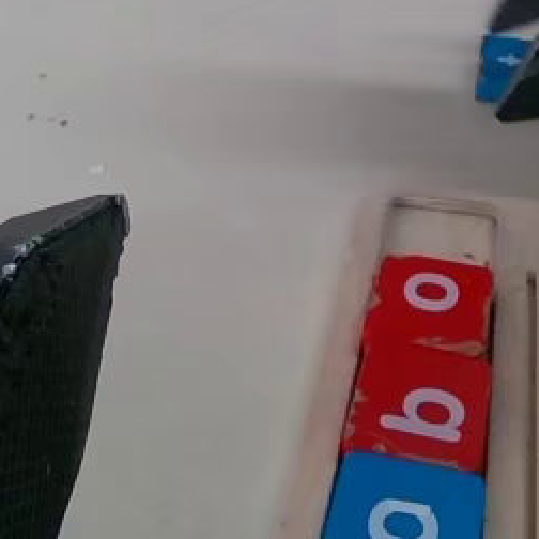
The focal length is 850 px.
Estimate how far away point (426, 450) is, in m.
0.18
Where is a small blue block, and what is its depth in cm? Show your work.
Position in the image: (501, 54)
Endpoints: (501, 99), (507, 37)
Size in pixels = sqrt((507 - 501)^2 + (99 - 37)^2) = 62 px
Actual size: about 2.3 cm
Depth = focal length * actual size / size in pixels = 850 * 2.3 / 62 = 31.5 cm
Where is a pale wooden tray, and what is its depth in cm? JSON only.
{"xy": [501, 232], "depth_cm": 24.5}
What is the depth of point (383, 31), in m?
0.34
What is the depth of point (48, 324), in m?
0.08
